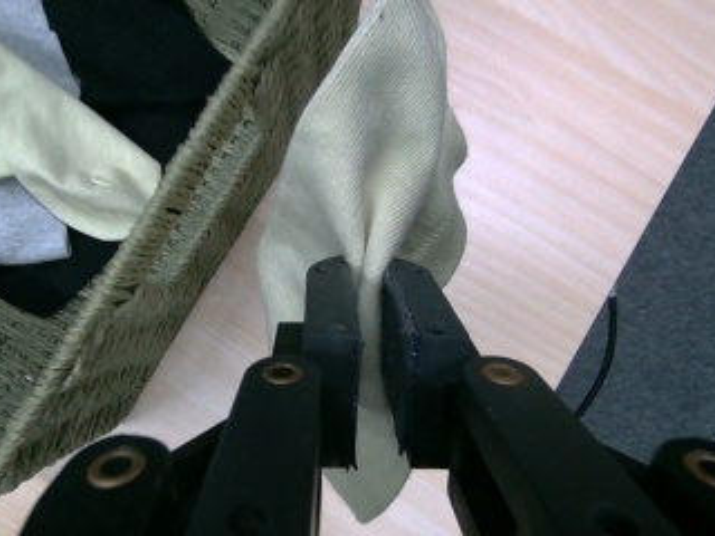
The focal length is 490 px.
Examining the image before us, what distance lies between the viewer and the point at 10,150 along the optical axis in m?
0.225

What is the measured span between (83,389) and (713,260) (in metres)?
1.132

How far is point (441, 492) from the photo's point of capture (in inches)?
10.87

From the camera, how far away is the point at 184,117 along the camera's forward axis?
264mm

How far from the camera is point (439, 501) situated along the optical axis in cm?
27.6

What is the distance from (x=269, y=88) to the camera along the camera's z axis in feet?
0.607

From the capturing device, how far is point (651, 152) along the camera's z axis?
293 mm

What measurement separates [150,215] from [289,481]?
0.129 metres

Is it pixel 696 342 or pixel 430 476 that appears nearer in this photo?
pixel 430 476

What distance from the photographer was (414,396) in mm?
80

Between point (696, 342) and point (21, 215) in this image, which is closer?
point (21, 215)

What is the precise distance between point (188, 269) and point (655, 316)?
3.302ft

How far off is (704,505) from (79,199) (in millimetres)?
269

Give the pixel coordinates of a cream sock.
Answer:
[374, 168]

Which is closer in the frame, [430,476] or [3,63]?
[3,63]

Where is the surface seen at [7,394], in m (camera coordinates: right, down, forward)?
(-0.168, 0.061, 0.219)

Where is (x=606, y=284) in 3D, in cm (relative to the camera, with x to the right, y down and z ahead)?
(14.1, 1.0, 28.7)

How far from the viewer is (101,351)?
17.4 centimetres
